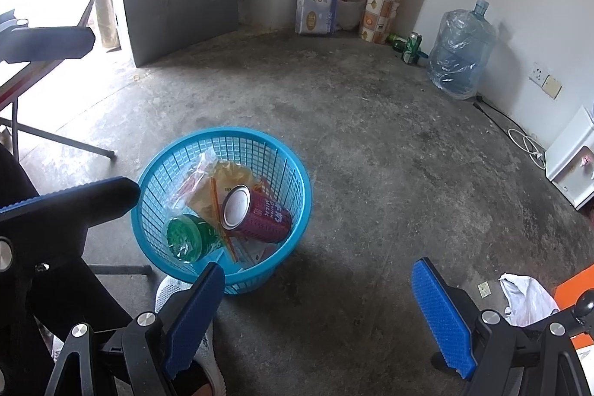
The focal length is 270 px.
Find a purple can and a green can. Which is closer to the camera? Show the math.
Purple can: pixel (250, 214), depth ~ 31.9 cm
Green can: pixel (414, 42), depth ~ 100.4 cm
Comparison: 31.9 < 100.4
Closer to the camera: purple can
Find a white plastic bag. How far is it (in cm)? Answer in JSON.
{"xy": [531, 304], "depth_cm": 40.3}
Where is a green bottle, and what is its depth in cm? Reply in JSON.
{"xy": [190, 237], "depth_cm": 31.2}
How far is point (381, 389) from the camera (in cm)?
36.9
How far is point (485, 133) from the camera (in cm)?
88.2
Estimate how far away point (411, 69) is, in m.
1.068
